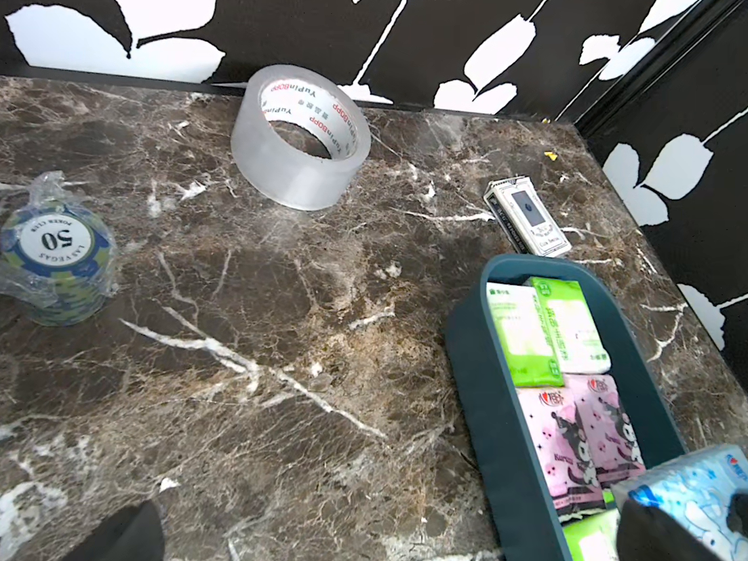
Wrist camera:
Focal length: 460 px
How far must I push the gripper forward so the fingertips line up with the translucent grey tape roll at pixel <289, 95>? About 32.5 centimetres
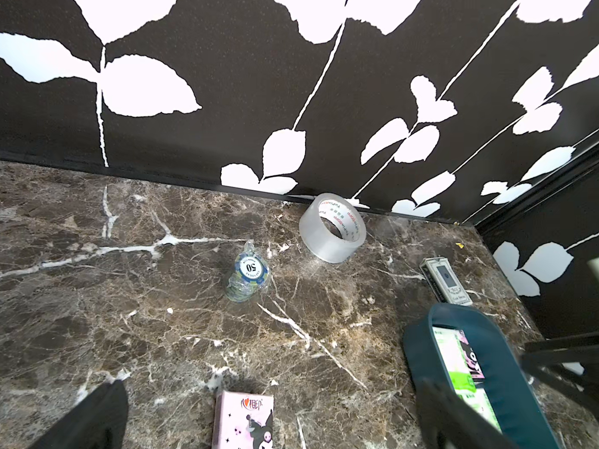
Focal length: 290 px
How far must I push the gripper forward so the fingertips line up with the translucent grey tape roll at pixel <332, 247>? About 31.6 centimetres
